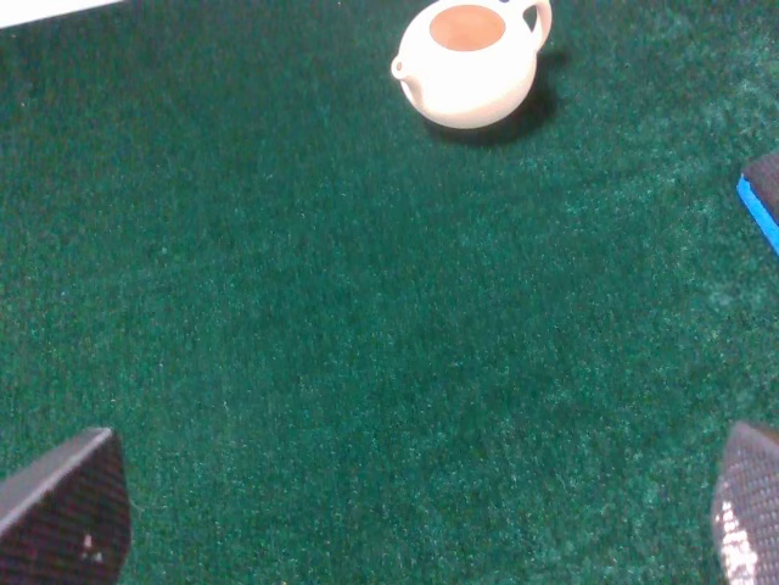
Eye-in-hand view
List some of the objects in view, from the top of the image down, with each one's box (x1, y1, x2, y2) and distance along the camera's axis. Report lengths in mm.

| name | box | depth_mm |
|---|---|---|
| white teapot | [391, 0, 551, 129] | 448 |
| blue and black eraser | [736, 151, 779, 254] | 428 |

